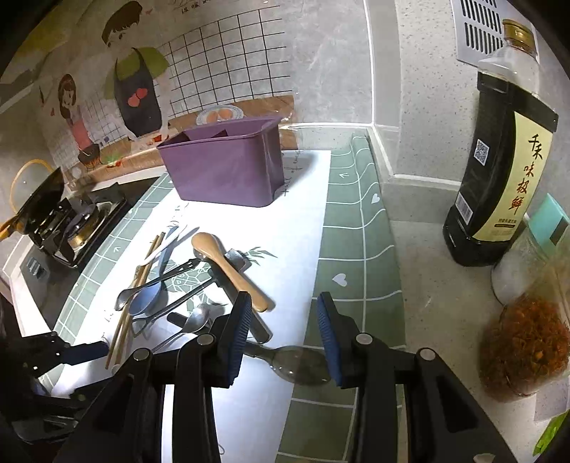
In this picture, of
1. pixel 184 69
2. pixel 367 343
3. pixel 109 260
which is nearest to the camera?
pixel 367 343

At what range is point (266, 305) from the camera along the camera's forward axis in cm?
19.1

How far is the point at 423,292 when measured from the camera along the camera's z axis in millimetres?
180

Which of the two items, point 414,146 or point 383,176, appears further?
point 383,176

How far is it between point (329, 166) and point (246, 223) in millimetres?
181

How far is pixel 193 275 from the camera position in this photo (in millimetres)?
237

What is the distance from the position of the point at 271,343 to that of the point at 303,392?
1.98 inches

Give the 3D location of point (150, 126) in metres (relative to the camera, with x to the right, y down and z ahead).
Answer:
(-0.349, -0.302, 0.438)

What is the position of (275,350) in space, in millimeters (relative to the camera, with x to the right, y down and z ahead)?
(-7, 89, 165)

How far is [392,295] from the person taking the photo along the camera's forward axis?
0.547ft

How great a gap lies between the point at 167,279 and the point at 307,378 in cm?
19.2

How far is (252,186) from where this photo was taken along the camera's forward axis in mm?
279

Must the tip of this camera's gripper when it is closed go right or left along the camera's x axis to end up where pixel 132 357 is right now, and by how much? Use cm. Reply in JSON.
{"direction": "left", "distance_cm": 5.8}

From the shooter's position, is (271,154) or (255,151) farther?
(271,154)

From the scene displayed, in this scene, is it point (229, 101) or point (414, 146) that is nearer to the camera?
point (414, 146)

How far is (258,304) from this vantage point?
191 millimetres

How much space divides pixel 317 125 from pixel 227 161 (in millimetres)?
217

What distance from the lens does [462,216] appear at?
17.2 centimetres

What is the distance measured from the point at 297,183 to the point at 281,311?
8.30 inches

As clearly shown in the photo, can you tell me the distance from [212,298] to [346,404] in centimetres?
16.0

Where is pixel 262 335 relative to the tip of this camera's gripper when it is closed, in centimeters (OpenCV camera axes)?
(-2.0, 4.4, 4.7)

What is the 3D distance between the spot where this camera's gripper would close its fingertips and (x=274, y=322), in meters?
0.067

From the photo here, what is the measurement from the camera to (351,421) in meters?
0.112

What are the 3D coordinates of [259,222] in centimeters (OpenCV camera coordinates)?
(-3.2, -2.5, 28.2)

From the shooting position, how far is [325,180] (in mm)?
329

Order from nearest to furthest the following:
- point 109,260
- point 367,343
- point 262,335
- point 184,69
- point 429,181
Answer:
point 367,343 < point 262,335 < point 429,181 < point 109,260 < point 184,69

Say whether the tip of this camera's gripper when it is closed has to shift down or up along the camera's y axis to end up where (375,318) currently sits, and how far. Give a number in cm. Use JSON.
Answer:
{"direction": "down", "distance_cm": 2.8}
